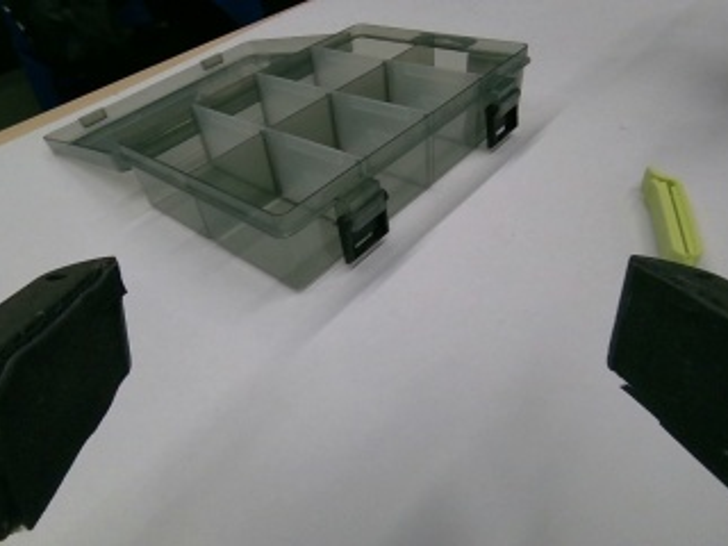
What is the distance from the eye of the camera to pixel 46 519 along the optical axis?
146mm

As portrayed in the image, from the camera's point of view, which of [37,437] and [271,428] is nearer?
[37,437]

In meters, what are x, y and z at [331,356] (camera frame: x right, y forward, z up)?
(-0.013, 0.185, -0.031)

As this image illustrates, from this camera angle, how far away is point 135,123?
361mm

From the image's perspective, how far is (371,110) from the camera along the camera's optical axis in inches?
9.97

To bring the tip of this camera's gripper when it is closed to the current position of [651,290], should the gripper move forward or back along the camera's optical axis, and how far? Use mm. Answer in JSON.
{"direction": "back", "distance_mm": 27}

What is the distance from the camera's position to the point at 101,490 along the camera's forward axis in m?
0.152

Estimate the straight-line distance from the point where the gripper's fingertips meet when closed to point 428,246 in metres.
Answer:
0.118

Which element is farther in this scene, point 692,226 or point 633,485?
point 692,226

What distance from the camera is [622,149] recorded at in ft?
0.890

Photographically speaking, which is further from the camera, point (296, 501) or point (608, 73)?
point (608, 73)

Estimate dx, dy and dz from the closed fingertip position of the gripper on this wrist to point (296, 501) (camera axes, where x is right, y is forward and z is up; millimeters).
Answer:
(-23, 33, -66)

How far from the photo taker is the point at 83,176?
31.2 cm

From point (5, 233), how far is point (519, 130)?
0.304 metres

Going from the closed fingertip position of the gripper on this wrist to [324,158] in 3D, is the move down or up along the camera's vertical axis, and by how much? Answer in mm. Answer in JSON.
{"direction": "up", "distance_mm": 54}

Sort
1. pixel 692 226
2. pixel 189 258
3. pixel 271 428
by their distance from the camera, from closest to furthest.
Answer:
pixel 271 428 < pixel 692 226 < pixel 189 258

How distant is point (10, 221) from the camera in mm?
277

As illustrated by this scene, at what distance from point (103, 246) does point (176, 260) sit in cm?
4.8

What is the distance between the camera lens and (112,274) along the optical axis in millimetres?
79

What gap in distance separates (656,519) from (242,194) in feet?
0.677

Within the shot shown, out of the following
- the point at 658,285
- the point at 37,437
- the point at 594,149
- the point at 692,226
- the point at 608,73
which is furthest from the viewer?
the point at 608,73

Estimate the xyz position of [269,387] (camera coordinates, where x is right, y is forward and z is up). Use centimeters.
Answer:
(-3.4, 17.6, -4.1)

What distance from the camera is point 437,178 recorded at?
26.4 cm

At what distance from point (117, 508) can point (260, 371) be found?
63mm

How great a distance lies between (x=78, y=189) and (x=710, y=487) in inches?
13.20

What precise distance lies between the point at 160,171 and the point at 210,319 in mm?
79

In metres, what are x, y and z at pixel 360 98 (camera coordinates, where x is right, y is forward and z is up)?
(-0.002, 0.254, 0.089)
